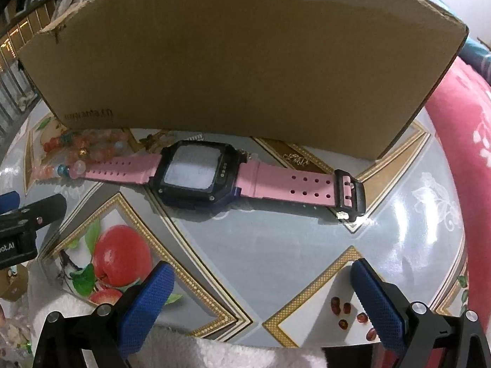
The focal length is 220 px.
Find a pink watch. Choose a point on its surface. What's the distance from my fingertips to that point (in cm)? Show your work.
Where the fingertips would meet: pixel (266, 264), depth ≈ 12.9 cm
Pink watch: pixel (202, 175), depth ≈ 12.7 cm
Forward = object depth − fingertip depth = 12.7 − 12.9 = -0.2 cm
Right of the fingertips ≈ -3.8 cm
Down from the fingertips ≈ -5.4 cm
Distance = √(forward² + right² + down²) = √((-0.2)² + (-3.8)² + (-5.4)²) = 6.6 cm
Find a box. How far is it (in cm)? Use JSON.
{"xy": [244, 61], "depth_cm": 10.0}
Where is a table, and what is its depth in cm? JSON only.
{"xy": [276, 240], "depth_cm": 13.9}
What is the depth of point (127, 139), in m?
0.163
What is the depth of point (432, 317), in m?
0.056
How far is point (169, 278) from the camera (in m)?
0.106
